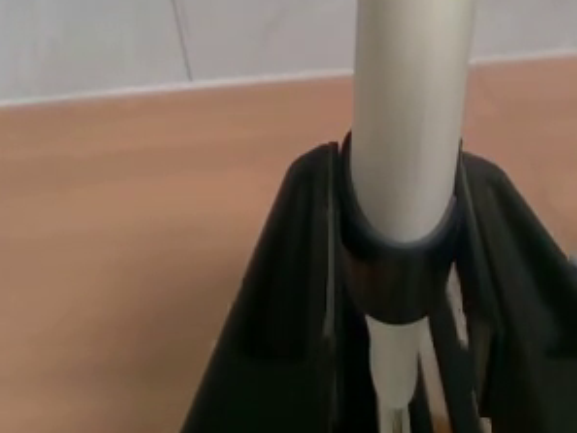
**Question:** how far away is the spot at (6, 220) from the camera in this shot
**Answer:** The camera is 53.7 centimetres from the spot at (6, 220).

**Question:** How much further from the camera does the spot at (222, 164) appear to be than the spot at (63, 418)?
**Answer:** Roughly 16.7 centimetres farther from the camera.

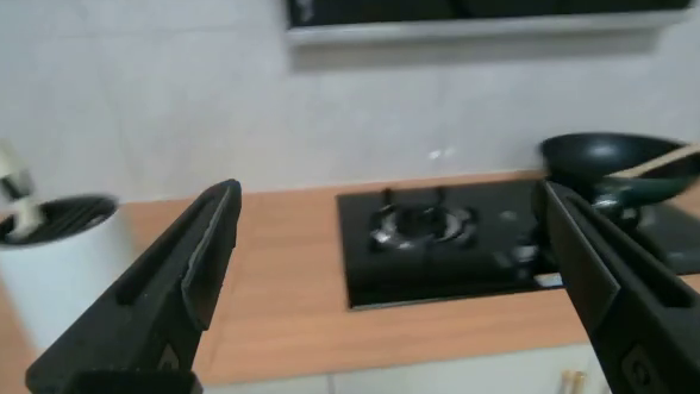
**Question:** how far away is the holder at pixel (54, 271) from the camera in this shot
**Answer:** The camera is 45.1 centimetres from the holder at pixel (54, 271).

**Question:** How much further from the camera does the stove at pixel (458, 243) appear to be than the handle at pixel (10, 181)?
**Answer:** Roughly 26.5 centimetres farther from the camera.

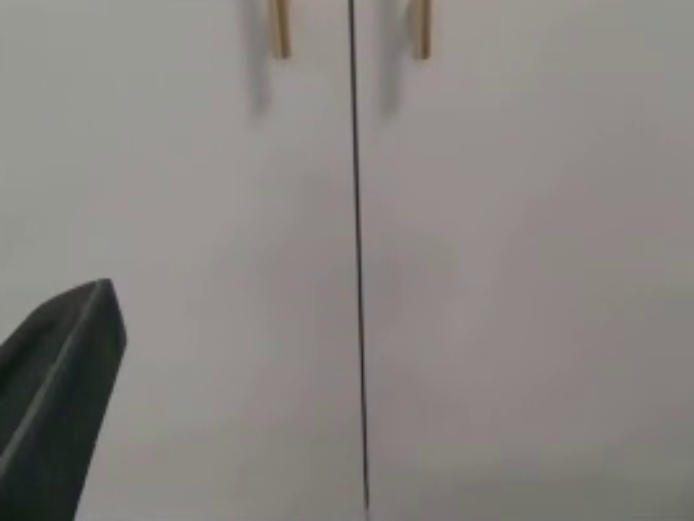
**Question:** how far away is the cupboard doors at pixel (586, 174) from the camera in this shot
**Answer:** The camera is 56.0 centimetres from the cupboard doors at pixel (586, 174).

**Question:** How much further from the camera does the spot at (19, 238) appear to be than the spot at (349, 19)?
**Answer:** Roughly 9.3 centimetres farther from the camera.

